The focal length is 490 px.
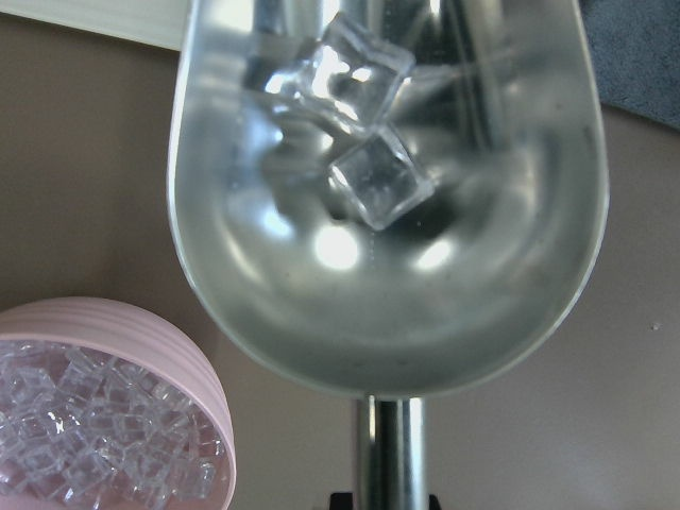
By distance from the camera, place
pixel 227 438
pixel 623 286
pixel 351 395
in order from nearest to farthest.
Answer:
pixel 351 395, pixel 227 438, pixel 623 286

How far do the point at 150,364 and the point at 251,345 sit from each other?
14.0cm

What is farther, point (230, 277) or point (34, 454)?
point (34, 454)

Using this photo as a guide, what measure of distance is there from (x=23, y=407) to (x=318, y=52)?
30.4 cm

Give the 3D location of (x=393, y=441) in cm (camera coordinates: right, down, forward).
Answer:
(1.2, 4.4, 11.6)

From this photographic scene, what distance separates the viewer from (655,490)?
0.485 m

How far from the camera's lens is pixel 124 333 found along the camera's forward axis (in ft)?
0.928

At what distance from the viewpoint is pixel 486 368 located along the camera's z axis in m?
0.163

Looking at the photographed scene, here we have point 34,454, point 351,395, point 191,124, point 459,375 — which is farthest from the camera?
point 34,454

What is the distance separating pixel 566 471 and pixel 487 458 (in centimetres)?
8.3

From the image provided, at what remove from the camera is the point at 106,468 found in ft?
1.155

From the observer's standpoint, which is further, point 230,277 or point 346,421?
point 346,421

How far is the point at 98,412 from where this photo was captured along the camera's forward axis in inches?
13.52

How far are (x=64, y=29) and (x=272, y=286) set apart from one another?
20.6 centimetres

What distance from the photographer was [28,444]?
13.20 inches

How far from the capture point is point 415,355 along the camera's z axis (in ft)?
0.554

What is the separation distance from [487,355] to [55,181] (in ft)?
0.918

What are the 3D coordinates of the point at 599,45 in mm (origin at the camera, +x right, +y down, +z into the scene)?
(154, -124, 291)

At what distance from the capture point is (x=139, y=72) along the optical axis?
282 mm

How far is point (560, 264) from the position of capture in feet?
0.623

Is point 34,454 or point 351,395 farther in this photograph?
point 34,454

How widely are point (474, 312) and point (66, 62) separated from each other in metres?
0.260

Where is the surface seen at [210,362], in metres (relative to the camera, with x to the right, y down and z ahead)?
(-0.101, 0.085, 0.380)
